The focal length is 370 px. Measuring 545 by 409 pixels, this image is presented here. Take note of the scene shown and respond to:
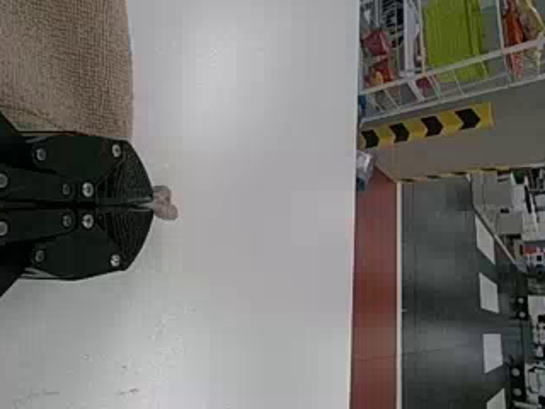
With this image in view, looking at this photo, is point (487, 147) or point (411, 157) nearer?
point (487, 147)

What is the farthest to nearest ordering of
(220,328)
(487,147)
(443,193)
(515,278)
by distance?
1. (515,278)
2. (443,193)
3. (487,147)
4. (220,328)

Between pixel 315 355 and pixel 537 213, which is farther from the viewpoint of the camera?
pixel 537 213

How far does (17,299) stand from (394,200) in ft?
10.38

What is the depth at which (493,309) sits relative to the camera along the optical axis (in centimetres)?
651.8

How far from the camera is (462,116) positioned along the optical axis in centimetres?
199.1

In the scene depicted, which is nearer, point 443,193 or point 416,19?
point 416,19

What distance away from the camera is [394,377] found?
2.72m

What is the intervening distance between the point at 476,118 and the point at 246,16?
2.02 metres

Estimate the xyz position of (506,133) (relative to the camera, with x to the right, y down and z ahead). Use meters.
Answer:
(1.330, -0.401, 2.068)

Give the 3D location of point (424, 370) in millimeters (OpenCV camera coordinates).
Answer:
(1346, 1467, 3234)

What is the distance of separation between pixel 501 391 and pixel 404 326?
483.3 centimetres

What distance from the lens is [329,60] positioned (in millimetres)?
443

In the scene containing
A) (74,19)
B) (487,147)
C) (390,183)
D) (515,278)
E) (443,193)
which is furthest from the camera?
(515,278)

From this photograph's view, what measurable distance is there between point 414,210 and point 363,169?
1605mm

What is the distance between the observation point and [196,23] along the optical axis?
278 millimetres

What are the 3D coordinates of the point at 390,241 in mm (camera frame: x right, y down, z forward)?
(951, 294, 2957)

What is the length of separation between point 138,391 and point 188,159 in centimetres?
14.6

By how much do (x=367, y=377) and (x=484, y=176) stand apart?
205.25 inches

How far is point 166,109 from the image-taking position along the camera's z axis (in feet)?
0.81

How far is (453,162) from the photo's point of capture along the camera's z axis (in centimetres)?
250.5

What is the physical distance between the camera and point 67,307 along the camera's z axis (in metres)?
0.18

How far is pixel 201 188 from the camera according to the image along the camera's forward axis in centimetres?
26.4
